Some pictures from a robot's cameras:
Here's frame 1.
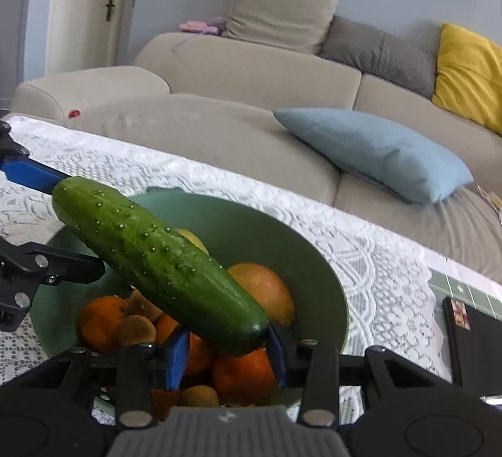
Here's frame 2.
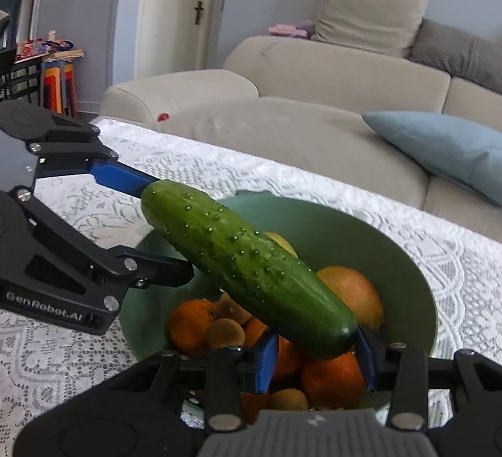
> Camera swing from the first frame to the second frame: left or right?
Left
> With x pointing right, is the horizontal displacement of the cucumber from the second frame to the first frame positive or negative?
Negative
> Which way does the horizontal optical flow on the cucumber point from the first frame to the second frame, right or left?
Right
